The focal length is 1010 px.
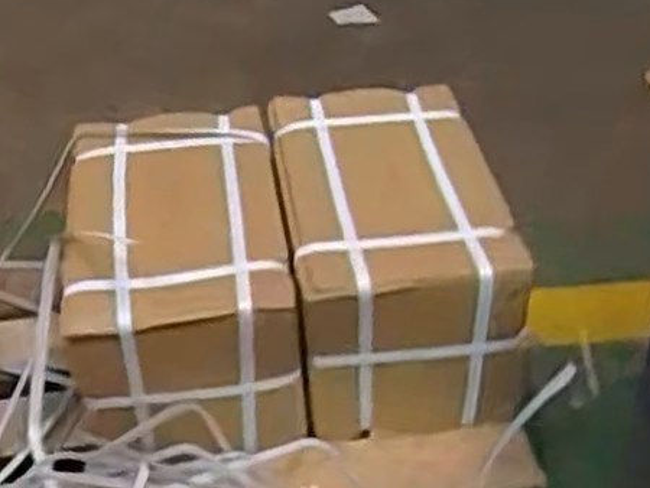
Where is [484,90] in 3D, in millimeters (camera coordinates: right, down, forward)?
(315, -307, 2021)

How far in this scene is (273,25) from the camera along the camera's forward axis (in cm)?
202.4

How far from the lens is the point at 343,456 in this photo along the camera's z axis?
100.9cm

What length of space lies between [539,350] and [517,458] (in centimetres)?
26.8

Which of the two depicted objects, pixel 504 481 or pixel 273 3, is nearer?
pixel 504 481

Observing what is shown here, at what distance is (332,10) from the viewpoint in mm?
1983

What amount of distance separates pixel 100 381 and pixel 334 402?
22.4 centimetres

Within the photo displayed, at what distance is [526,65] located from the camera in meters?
1.990

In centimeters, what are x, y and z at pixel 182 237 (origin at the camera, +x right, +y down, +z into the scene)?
(-15.0, -0.7, 106.3)

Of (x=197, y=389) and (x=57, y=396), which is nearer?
(x=197, y=389)

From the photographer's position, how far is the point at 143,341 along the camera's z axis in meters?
0.901

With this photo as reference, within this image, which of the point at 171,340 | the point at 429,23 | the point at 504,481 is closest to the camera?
the point at 171,340

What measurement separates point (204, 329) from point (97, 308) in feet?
0.348

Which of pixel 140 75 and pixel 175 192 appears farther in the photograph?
pixel 140 75

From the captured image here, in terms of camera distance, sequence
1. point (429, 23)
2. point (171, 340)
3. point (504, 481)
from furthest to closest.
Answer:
point (429, 23) → point (504, 481) → point (171, 340)

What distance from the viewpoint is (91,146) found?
1057mm

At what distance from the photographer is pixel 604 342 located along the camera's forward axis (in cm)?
128.9

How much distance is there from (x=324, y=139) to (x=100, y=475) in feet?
1.344

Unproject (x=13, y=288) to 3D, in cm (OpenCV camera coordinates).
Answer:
(-36.4, 5.1, 117.4)

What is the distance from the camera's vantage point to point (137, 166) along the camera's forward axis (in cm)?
106.5

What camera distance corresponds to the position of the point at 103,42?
6.956ft

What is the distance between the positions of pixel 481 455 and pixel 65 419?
41.5cm

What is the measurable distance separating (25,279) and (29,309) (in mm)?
44
